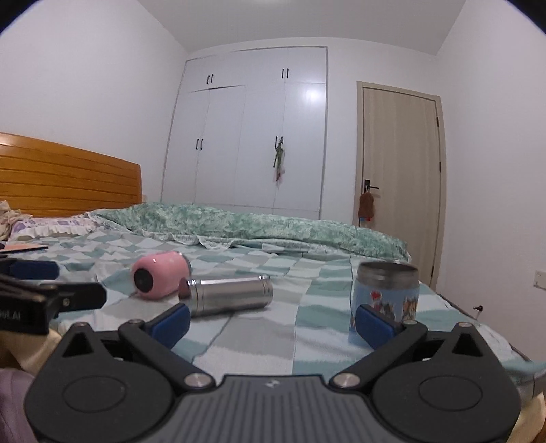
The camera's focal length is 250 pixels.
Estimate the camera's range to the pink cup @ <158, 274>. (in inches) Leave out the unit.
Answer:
15.8
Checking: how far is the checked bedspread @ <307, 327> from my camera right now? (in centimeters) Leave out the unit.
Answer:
35.4
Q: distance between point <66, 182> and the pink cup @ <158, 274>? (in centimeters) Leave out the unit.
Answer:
159.7
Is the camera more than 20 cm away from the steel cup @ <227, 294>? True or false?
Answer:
True.
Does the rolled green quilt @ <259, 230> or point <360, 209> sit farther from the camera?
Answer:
point <360, 209>
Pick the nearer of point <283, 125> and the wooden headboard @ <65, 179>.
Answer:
wooden headboard @ <65, 179>
